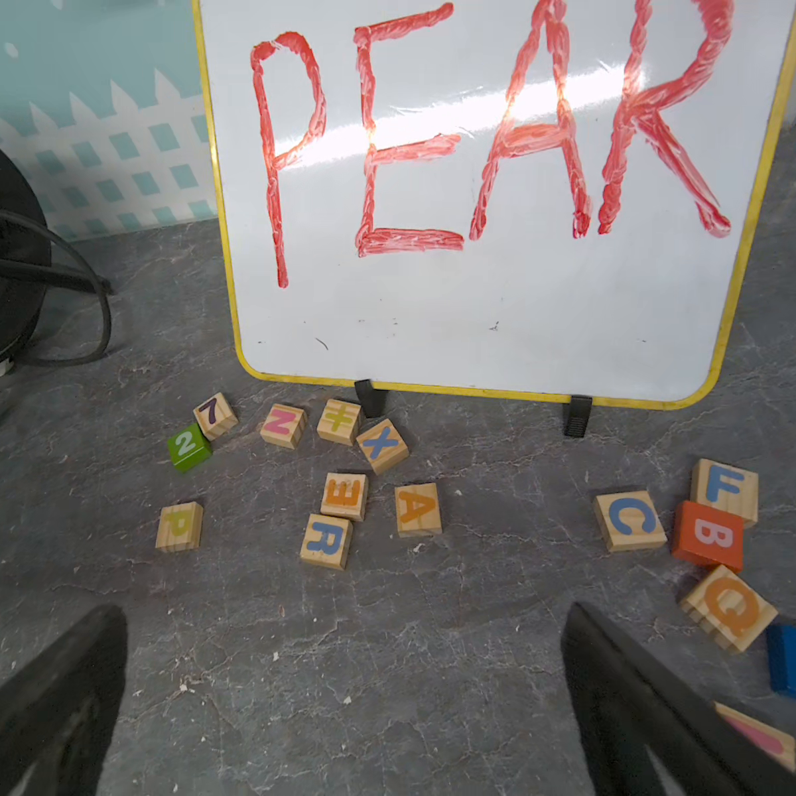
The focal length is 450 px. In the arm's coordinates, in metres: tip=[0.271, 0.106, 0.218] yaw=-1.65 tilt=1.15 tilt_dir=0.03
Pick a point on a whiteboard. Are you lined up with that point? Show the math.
Whiteboard: pixel (521, 310)
Where the gripper would land if it went straight down: (432, 720)
Offset right in the picture ≈ 0.092 m
Offset up in the picture ≈ 0.211 m
Picture right, in the arm's axes = (cos(yaw), sin(yaw)) = (cos(-1.65), sin(-1.65)) = (-0.079, -0.997)
Picture up, in the arm's axes = (-sin(yaw), cos(yaw)) = (0.997, -0.079)
Move = offset right × picture right + offset up × picture up = 0.092 × (-0.079, -0.997) + 0.211 × (0.997, -0.079) = (0.203, -0.108) m
New position = tip + move = (0.271, 0.106) + (0.203, -0.108) = (0.474, -0.002) m
Length of the move = √(0.203² + (-0.108)²) = 0.230 m
Lined up (within 0.02 m)? 0.230 ≥ 0.02, so no
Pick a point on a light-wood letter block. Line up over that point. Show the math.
Light-wood letter block: pixel (623, 509)
Where the gripper would land if it went straight down: (432, 720)
Offset right in the picture ≈ 0.130 m
Offset up in the picture ≈ 0.098 m
Picture right, in the arm's axes = (cos(yaw), sin(yaw)) = (cos(-1.65), sin(-1.65)) = (-0.079, -0.997)
Picture up, in the arm's axes = (-sin(yaw), cos(yaw)) = (0.997, -0.079)
Move = offset right × picture right + offset up × picture up = 0.130 × (-0.079, -0.997) + 0.098 × (0.997, -0.079) = (0.087, -0.137) m
New position = tip + move = (0.271, 0.106) + (0.087, -0.137) = (0.358, -0.031) m
Length of the move = √(0.087² + (-0.137)²) = 0.162 m
Lined up to begin with (within 0.02 m)? 0.162 ≥ 0.02, so no
